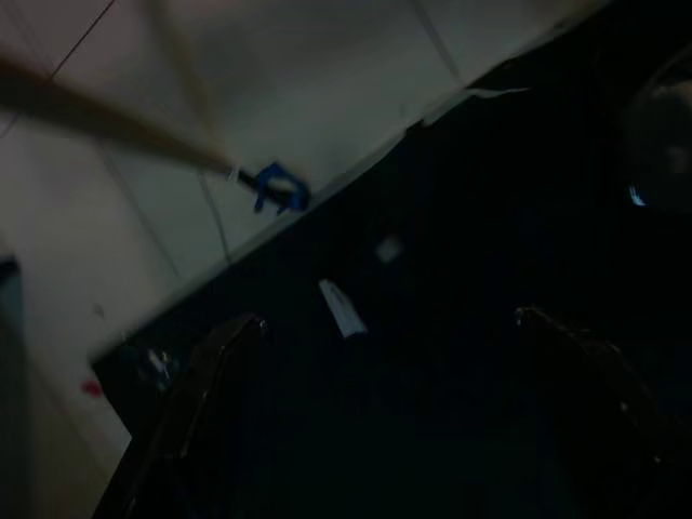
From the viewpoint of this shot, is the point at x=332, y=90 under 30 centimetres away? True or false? False.
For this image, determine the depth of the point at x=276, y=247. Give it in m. 0.612
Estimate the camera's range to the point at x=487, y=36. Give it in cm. 49.2
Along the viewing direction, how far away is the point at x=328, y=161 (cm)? 56.6
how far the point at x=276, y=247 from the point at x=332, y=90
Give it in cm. 21.9
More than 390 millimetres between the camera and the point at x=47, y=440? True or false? True.
